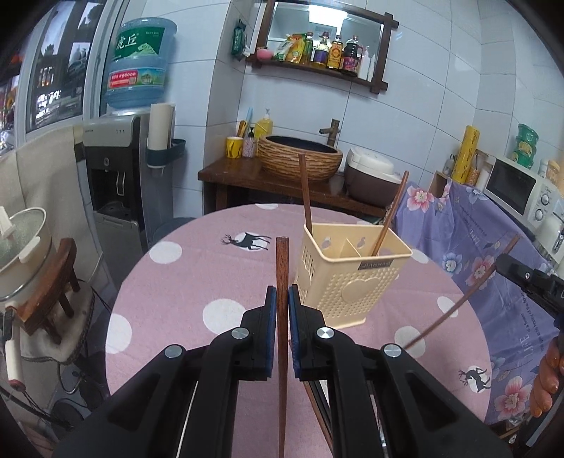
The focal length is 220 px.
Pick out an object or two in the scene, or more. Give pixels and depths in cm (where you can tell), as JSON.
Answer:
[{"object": "cream holder", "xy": [347, 278], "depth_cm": 23.6}, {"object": "pink tablecloth", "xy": [183, 282], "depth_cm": 34.1}, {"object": "water jug", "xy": [139, 63]}]

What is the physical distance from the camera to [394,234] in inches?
11.27

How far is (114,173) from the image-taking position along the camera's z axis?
62.8 cm

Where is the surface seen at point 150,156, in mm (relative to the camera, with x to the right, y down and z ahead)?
(-471, -284, 627)

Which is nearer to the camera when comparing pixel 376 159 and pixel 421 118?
pixel 376 159

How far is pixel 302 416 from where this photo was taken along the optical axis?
19.3cm

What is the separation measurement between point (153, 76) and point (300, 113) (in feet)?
2.573

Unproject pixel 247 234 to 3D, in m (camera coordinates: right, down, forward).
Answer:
(-0.082, -0.005, 0.496)

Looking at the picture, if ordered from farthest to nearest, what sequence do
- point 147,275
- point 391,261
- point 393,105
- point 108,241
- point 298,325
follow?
1. point 393,105
2. point 108,241
3. point 147,275
4. point 391,261
5. point 298,325

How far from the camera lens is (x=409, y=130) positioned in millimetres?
1008

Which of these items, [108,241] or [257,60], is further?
[257,60]

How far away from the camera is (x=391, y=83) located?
87.6 cm

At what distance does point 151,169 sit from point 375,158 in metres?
0.853

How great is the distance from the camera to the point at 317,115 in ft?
3.432

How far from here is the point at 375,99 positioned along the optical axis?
37.36 inches

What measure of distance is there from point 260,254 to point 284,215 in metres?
0.190

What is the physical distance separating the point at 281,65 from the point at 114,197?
103.2 cm

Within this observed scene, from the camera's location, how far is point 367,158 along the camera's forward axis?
2.342 ft
